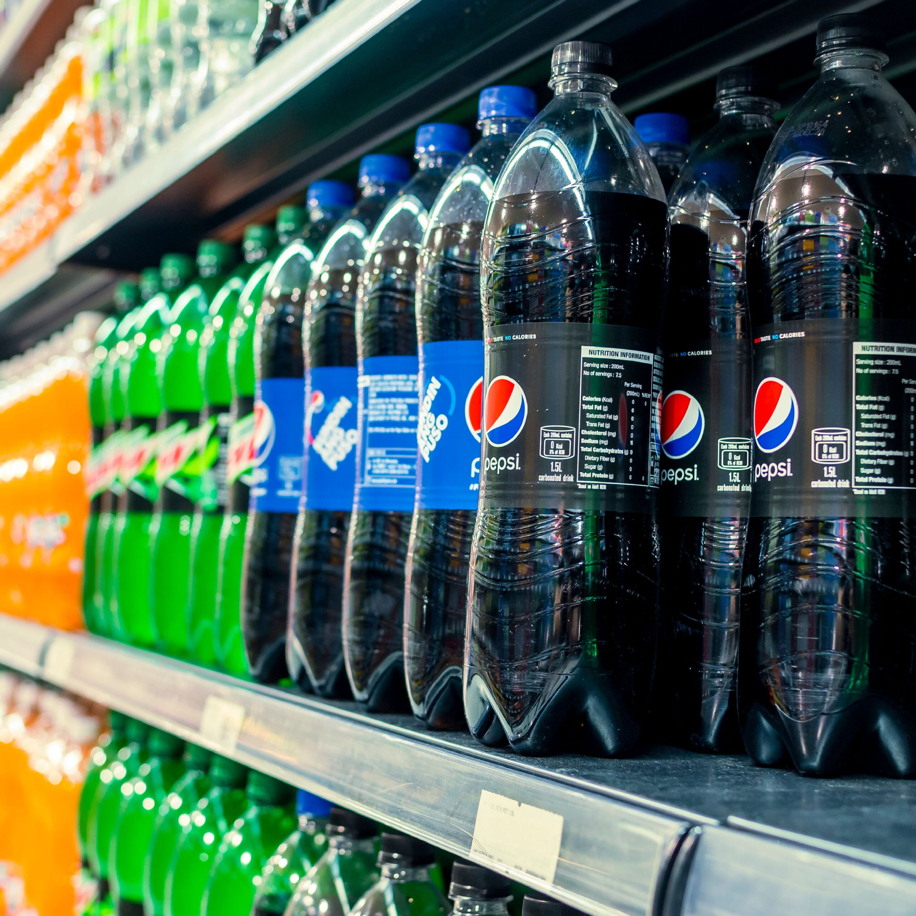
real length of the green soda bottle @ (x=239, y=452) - 12.2 inches
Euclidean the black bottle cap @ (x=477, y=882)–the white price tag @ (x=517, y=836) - 5.1 inches
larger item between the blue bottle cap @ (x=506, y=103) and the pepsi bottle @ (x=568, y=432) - the pepsi bottle
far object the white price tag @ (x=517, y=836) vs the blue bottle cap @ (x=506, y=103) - the blue bottle cap
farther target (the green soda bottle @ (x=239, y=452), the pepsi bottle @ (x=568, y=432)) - the green soda bottle
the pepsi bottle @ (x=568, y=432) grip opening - 2.9 inches
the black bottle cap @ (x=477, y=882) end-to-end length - 1.1 inches
